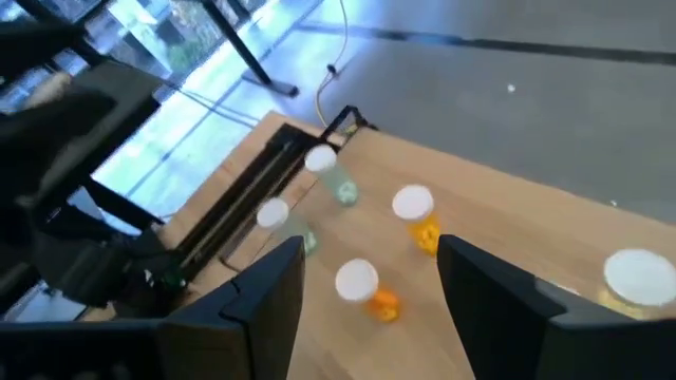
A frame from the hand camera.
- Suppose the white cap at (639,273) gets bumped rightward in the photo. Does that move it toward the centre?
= no
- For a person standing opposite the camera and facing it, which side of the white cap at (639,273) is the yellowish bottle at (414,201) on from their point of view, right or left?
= right
